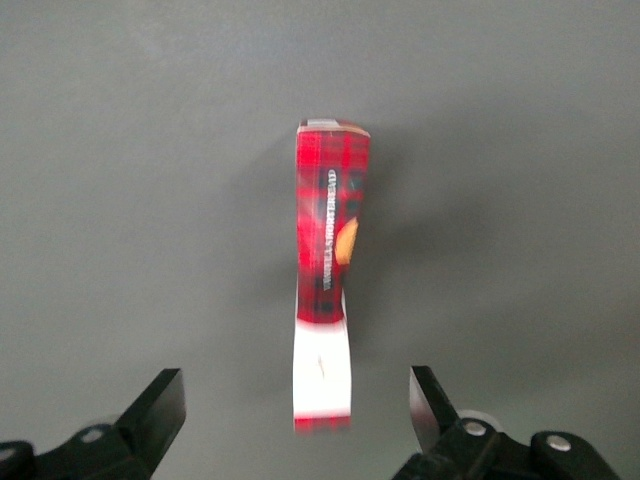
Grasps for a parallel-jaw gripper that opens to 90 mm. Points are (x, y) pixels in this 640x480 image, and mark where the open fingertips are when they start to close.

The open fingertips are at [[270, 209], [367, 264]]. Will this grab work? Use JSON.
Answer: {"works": true}

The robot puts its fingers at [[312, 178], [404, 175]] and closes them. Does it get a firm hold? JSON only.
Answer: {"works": false, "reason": "finger_hits_object"}

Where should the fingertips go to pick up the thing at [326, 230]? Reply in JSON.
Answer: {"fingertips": [[281, 280], [355, 281]]}

